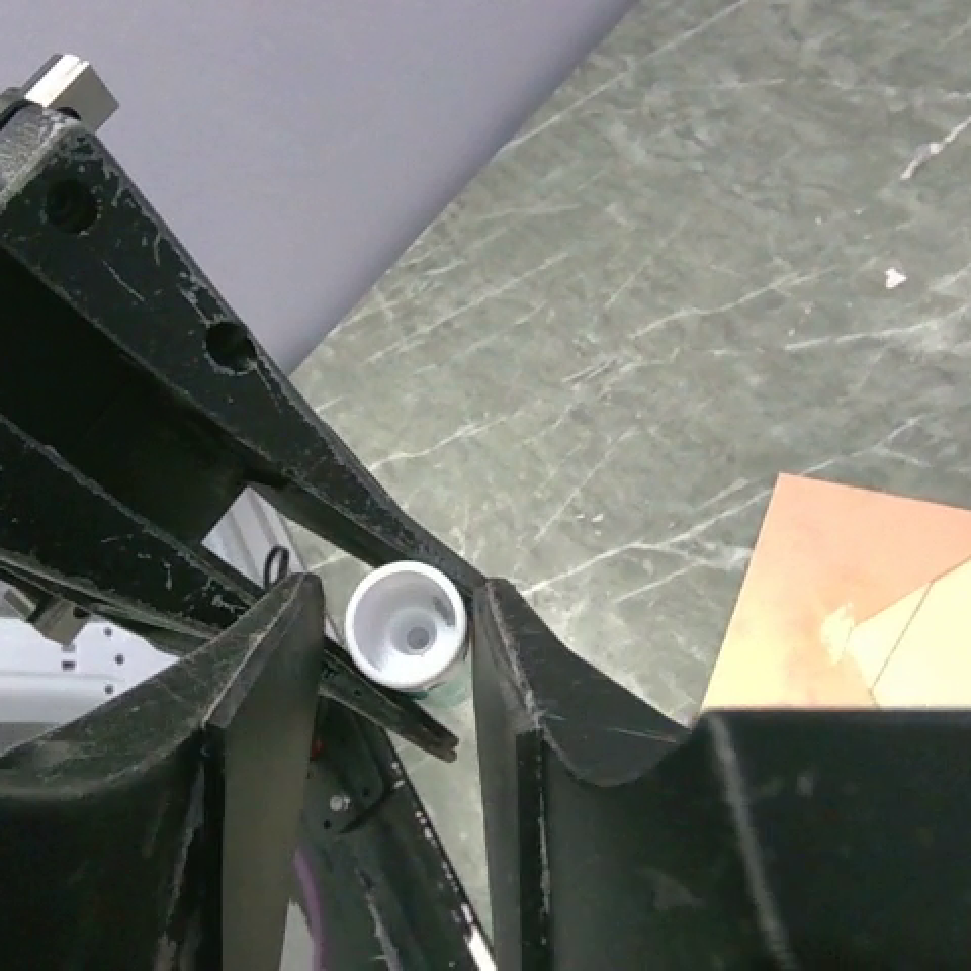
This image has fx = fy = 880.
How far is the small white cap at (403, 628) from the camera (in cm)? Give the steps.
True size: about 2.1 cm
Edge pixels: (361, 671), (450, 582)
Apparent size = sqrt((450 - 361)^2 + (671 - 582)^2) = 126 px
Depth = focal length * true size / apparent size = 880 * 2.1 / 126 = 14.7 cm
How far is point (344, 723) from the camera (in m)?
0.629
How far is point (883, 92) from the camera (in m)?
0.543
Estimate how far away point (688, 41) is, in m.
0.642
